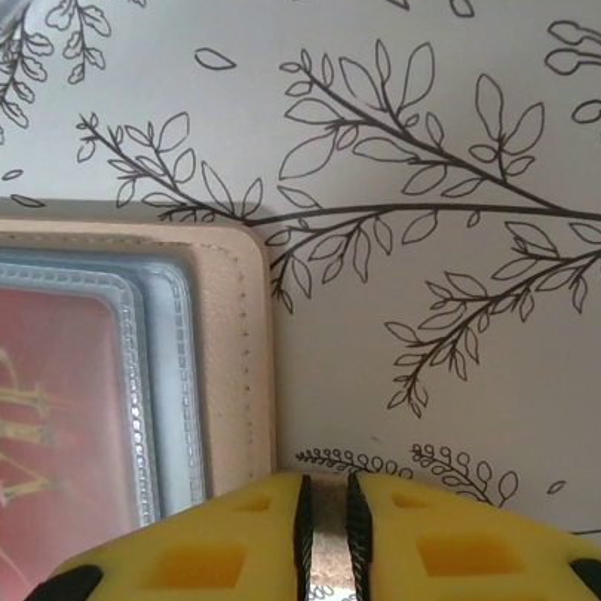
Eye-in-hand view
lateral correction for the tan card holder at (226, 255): left
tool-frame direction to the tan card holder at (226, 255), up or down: up
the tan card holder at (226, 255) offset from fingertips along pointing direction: 0.7 cm
